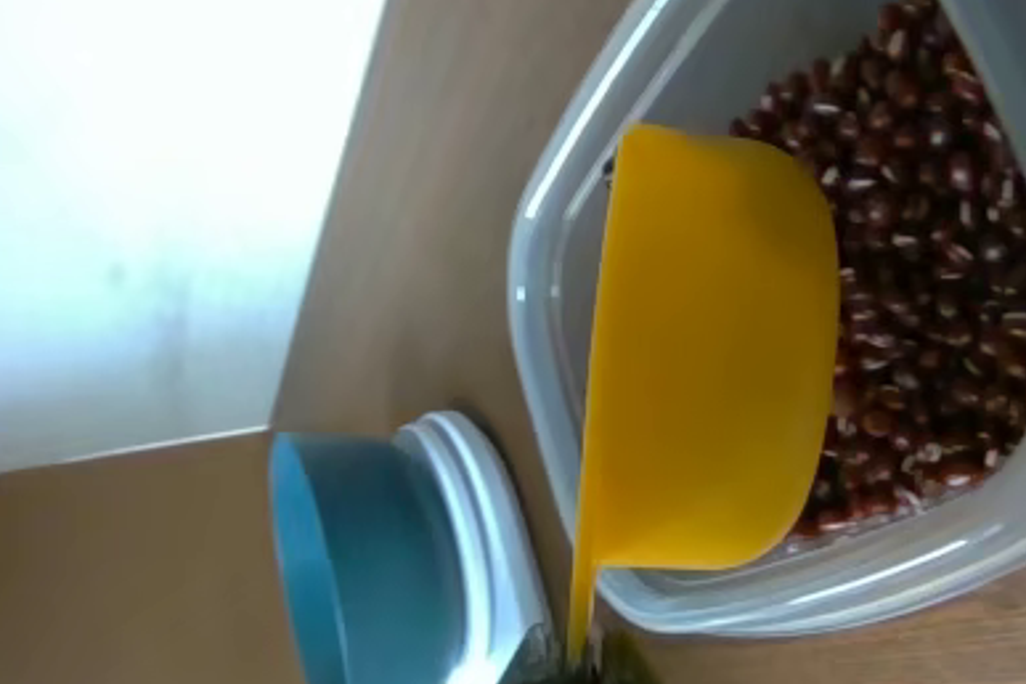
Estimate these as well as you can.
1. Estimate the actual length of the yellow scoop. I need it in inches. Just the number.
2.1
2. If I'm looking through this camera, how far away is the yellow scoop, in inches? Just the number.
3.9
